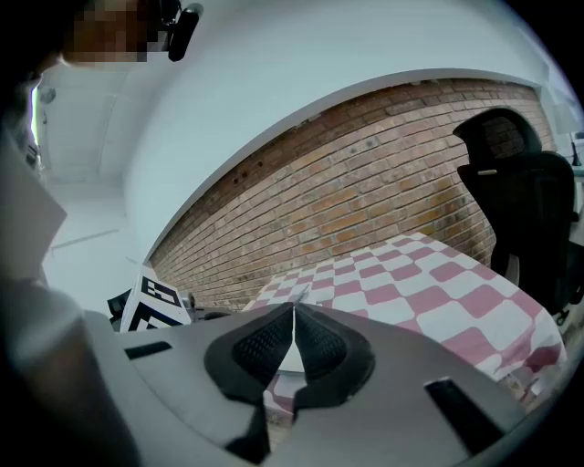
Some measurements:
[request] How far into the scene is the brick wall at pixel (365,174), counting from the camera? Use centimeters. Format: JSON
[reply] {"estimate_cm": 56}
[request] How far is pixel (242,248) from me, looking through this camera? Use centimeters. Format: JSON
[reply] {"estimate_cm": 86}
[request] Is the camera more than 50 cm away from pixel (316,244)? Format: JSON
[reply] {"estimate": true}
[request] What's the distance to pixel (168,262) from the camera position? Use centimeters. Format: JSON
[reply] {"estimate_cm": 132}
